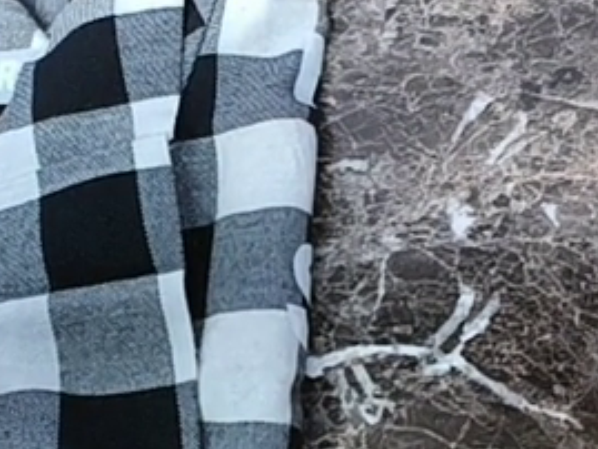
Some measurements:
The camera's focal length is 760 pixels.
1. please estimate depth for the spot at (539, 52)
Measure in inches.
11
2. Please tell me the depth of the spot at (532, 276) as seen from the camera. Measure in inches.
9
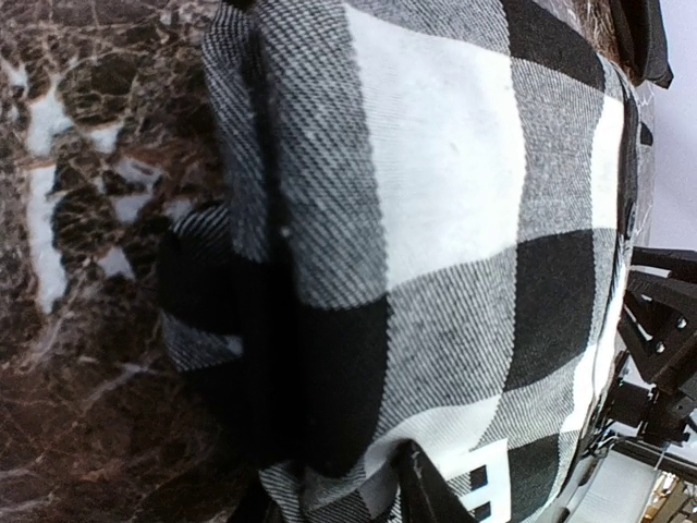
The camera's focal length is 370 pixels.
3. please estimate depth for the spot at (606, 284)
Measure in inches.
3
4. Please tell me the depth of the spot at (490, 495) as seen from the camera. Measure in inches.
4
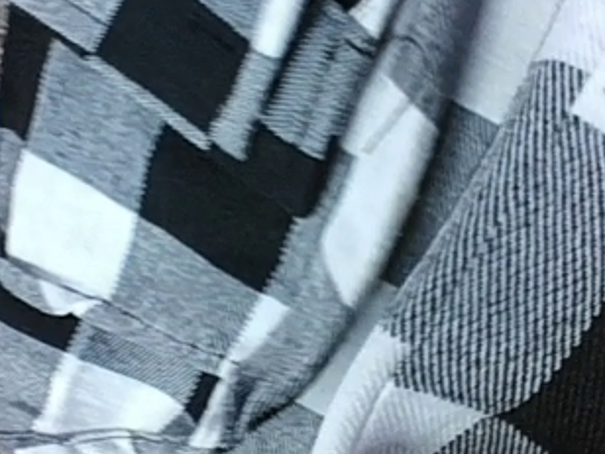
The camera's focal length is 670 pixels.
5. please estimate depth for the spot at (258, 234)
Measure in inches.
6
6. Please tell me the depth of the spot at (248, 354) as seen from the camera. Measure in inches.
6
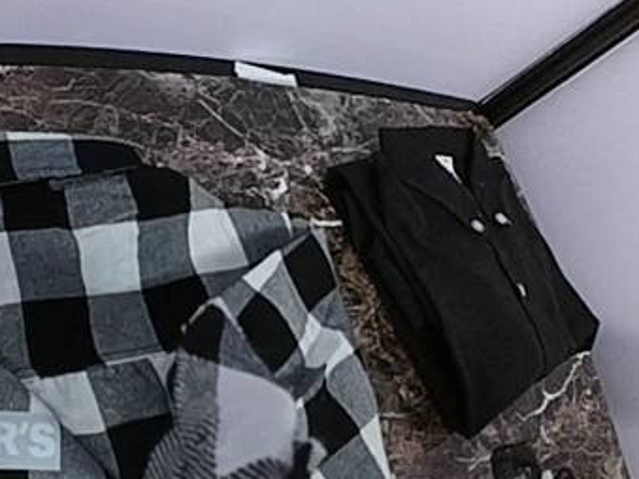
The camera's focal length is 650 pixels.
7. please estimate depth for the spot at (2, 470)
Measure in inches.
10
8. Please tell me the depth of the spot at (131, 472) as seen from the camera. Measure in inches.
11
